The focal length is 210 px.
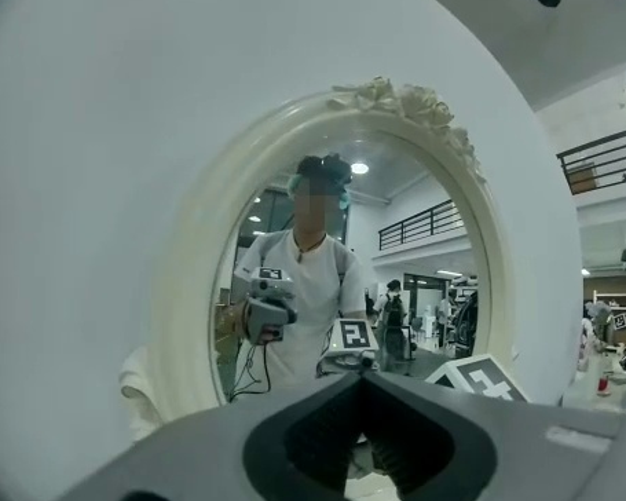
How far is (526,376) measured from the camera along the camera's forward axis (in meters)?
0.282

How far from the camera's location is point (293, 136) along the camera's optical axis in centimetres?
21.9

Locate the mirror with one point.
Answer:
[350, 270]

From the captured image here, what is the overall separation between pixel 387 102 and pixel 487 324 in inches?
16.85

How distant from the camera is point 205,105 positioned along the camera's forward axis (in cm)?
20.7

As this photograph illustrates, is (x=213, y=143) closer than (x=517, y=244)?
Yes

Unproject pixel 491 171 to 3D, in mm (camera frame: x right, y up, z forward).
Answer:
(367, 183, 334)

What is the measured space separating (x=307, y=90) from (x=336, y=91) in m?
0.036

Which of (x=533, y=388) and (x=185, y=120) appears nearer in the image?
(x=185, y=120)

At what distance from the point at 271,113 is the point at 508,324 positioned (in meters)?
0.514

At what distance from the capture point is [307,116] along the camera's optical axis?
22.5 centimetres

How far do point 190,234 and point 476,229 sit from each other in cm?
44.5

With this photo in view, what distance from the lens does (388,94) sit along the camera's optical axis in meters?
0.249

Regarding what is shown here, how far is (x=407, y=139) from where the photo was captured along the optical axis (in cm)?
29.5

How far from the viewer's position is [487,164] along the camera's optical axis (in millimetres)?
332

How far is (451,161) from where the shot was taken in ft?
0.984

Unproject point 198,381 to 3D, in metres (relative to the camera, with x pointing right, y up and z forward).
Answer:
(-0.118, -0.125, 0.175)

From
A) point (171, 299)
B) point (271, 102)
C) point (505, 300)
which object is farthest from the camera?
point (505, 300)
